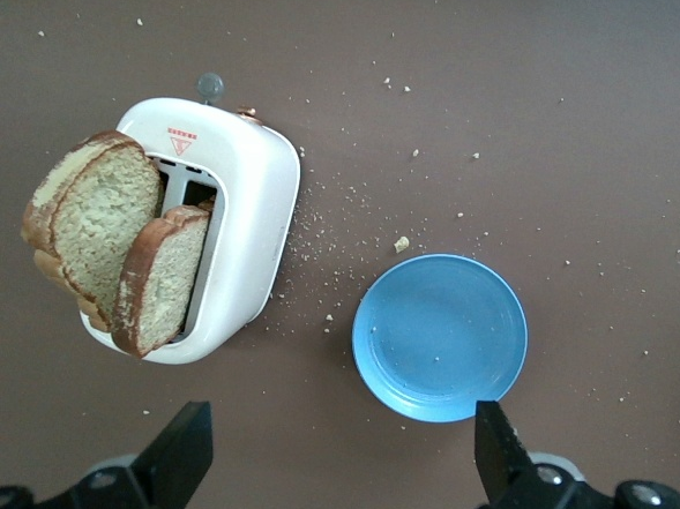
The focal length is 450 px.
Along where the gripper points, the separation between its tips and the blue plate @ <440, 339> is 35.2 centimeters.
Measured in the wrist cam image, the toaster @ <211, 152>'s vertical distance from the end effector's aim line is 11.5 centimeters up.
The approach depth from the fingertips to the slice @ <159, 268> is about 14.1 centimeters.
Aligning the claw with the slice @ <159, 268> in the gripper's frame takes 13.5 centimeters left and 3.2 centimeters up.
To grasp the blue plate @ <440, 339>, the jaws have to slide right.
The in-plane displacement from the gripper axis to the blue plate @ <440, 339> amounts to 8.7 centimeters right and 8.4 centimeters down.
